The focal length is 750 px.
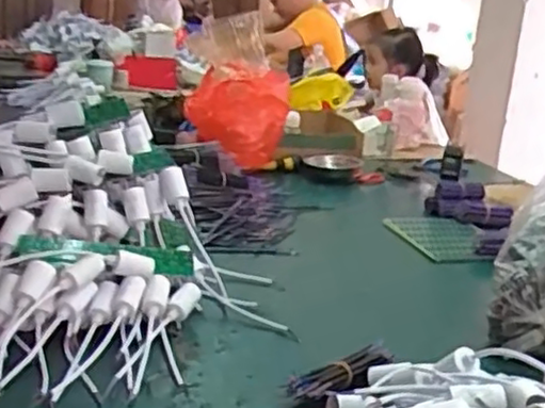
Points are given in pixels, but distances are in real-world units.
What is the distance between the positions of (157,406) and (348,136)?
48.90 inches

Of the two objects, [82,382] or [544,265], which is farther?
[544,265]

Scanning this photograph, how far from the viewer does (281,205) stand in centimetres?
142.5

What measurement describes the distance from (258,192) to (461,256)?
38.3 centimetres

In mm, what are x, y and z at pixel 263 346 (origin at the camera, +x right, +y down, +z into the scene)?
(-10, 165, 869)

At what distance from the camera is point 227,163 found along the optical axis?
1396 mm

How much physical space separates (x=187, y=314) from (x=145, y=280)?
2.73 inches

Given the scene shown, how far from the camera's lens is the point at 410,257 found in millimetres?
1249

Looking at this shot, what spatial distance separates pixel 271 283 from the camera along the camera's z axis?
1052 mm

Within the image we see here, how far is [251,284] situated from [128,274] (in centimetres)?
22.5

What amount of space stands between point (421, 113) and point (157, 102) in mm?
800

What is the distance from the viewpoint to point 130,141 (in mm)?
1044

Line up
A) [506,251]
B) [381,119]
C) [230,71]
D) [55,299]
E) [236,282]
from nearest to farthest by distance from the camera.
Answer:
[55,299], [506,251], [236,282], [230,71], [381,119]

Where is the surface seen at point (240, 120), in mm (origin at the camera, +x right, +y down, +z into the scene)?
(-71, -186, 1676)

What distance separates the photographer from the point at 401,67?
99.26 inches

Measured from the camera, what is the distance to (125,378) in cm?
75.8

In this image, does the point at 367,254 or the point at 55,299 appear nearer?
the point at 55,299

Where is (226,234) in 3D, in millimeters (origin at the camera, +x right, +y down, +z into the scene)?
(-74, 50, 1220)

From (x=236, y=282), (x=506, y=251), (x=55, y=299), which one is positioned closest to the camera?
(x=55, y=299)

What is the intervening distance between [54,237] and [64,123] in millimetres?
246

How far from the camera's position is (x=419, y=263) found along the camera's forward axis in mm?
1229

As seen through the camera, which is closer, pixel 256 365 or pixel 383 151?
pixel 256 365

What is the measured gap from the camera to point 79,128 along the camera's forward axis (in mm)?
1024
